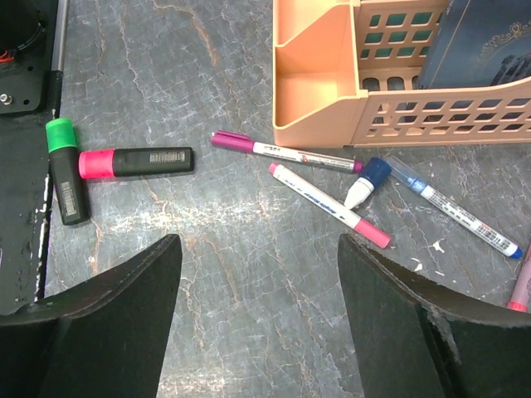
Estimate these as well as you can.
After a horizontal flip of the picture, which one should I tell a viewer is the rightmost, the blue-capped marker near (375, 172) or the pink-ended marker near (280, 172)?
the pink-ended marker
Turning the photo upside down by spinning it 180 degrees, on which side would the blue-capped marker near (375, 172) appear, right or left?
left
